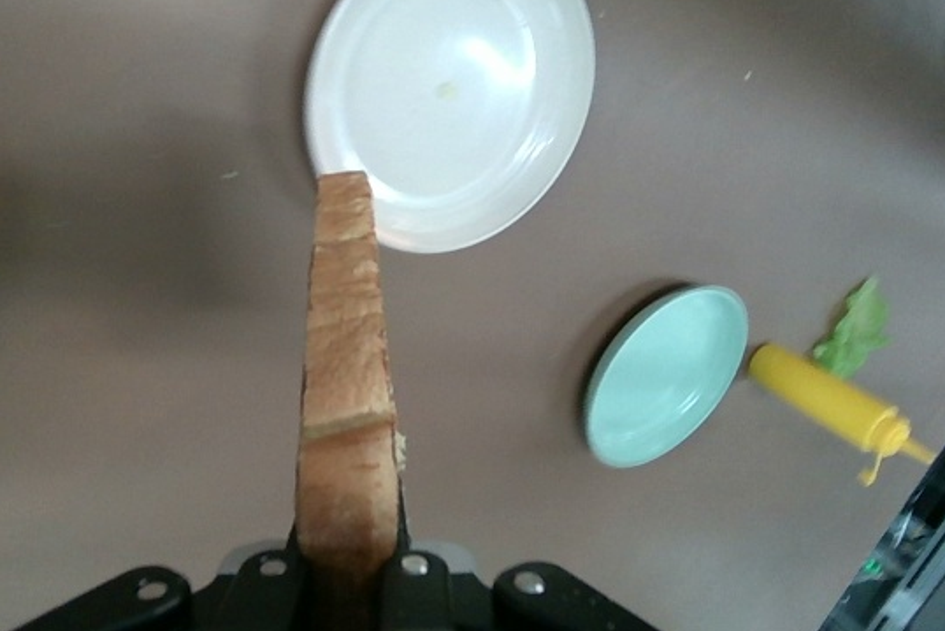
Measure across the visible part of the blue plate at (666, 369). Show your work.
True size ≈ 20.5 cm
Edges: (590, 447), (738, 299)
Size in pixels = √((738 - 590)² + (447 - 299)²) = 209 px
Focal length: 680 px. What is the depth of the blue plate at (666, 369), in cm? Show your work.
Distance = focal length · true size / size in pixels = 680 · 20.5 / 209 = 66.7 cm
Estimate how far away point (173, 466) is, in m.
0.46
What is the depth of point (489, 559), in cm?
68.4
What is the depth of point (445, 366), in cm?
53.9
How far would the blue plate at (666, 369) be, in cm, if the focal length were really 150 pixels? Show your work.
Distance = focal length · true size / size in pixels = 150 · 20.5 / 209 = 14.7 cm
